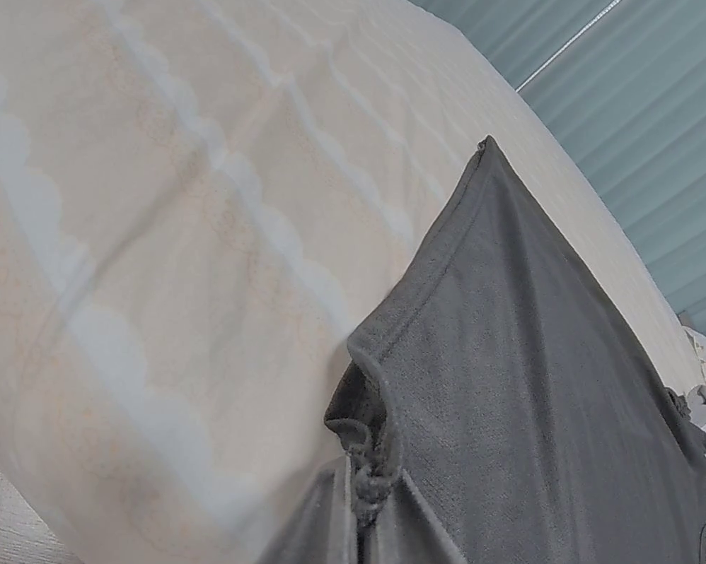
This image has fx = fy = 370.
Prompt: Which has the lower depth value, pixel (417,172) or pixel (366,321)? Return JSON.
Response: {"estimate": "pixel (366,321)"}

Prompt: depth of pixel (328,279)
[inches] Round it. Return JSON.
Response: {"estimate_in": 6}

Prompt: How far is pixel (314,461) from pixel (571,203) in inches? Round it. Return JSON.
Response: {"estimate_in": 27}

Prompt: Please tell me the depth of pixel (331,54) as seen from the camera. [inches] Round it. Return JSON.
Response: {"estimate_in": 11}

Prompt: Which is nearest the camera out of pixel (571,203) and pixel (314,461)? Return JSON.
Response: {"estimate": "pixel (314,461)"}

